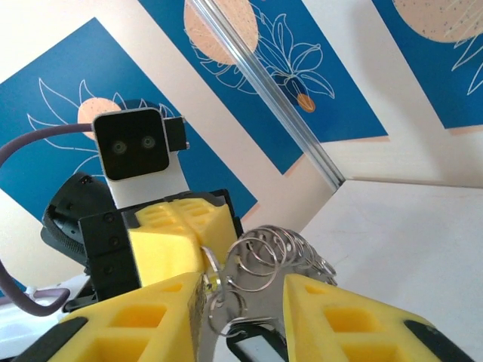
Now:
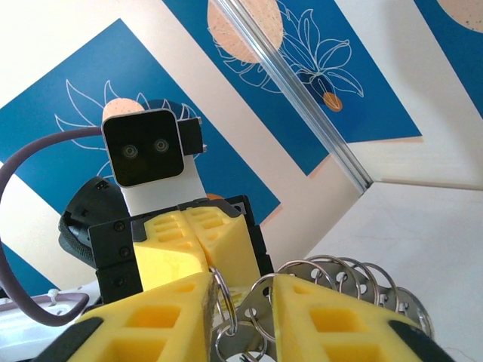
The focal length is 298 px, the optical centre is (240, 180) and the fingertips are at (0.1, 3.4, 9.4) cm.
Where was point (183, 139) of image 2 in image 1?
[168, 136]
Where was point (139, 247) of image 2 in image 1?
[135, 233]
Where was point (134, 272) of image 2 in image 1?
[124, 260]
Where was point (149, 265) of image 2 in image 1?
[144, 248]
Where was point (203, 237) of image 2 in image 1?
[192, 223]
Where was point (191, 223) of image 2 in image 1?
[179, 212]
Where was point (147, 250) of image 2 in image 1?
[142, 235]
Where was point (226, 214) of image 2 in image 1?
[211, 204]
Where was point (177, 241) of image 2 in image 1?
[169, 227]
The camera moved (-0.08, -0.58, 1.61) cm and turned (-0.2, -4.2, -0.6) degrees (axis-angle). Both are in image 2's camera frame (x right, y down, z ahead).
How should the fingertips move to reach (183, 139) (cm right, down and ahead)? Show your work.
Same point in image 1: (168, 136)
Lens distortion: small
With the camera's turn undone = (168, 136) rotated by (0.2, 4.2, 0.6) degrees = (191, 135)
Shift in x = 191 - 183 = 8 px, too small to triangulate
Depth ≈ 18.4 cm
Right of the camera = (x - centre x) × depth / focal length = (183 - 240) × 18.4 / 298 = -3.5 cm
Down from the camera = (y - centre y) × depth / focal length = (139 - 180) × 18.4 / 298 = -2.5 cm
Offset = (right, down, depth) - fingertips = (-3.5, -2.5, 18.4) - (0.1, 3.4, 9.4) = (-3.6, -5.9, 9.0) cm
Is that point where the fingertips would close? no
